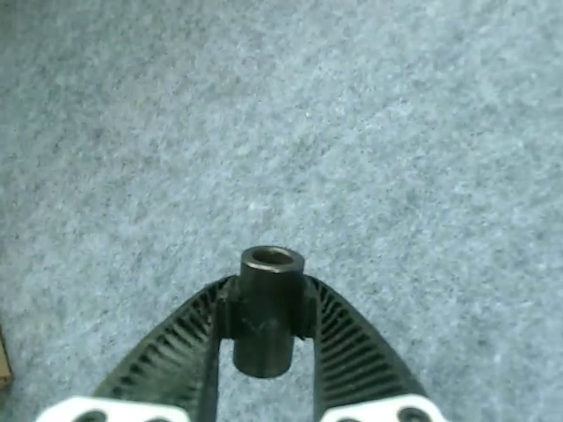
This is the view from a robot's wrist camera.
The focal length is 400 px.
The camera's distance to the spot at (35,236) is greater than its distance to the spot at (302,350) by 6.1 cm.
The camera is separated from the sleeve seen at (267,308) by 10.6 cm.
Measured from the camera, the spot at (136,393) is 7.6 cm away.
